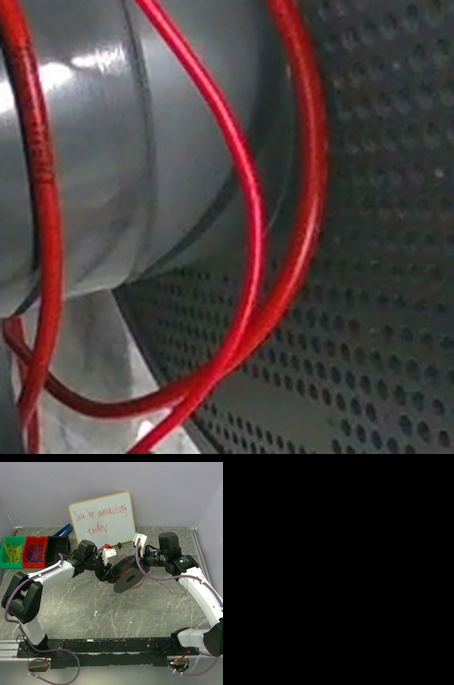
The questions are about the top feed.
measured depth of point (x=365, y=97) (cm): 16.8
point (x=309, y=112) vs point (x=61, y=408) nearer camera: point (x=309, y=112)
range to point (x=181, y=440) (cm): 26.9
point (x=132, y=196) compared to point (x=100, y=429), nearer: point (x=132, y=196)
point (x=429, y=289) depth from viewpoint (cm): 16.2
